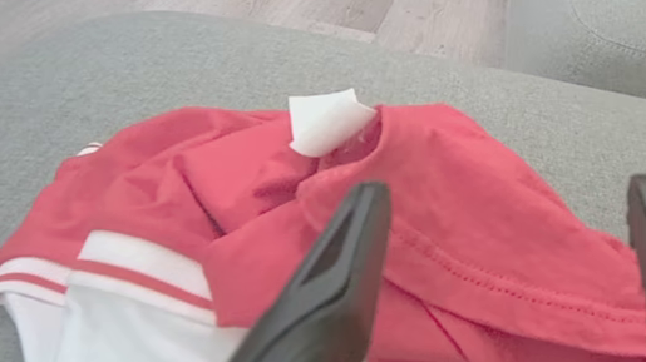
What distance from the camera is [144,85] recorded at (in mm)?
384

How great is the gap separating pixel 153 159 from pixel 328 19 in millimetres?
1126

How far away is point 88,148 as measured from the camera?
32.4 cm

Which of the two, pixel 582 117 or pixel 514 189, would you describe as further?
pixel 582 117

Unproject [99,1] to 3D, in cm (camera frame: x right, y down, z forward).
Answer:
(-41.4, -34.6, 131.2)

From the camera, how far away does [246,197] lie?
22.0 centimetres

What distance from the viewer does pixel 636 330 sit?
17.6 centimetres

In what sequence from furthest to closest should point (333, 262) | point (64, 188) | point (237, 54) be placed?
point (237, 54), point (64, 188), point (333, 262)

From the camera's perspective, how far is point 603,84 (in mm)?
599

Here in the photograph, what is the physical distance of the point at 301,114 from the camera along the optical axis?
225 millimetres

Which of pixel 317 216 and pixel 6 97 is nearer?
pixel 317 216

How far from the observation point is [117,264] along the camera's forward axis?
204 mm

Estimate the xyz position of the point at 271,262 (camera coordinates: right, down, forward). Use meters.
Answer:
(-0.013, 0.023, 0.187)

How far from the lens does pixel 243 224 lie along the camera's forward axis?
215 mm

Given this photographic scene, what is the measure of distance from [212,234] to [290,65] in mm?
213

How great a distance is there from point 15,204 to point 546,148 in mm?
252

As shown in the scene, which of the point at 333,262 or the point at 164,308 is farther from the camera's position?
the point at 164,308

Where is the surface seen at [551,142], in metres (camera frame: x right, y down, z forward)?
(0.130, -0.022, 0.339)

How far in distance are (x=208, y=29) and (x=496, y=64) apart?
90.2 cm

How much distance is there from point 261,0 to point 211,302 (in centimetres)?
126.5

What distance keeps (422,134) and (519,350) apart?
2.99 inches

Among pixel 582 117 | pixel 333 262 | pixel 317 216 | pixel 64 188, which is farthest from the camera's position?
pixel 582 117

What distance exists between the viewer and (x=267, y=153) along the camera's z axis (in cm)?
24.1
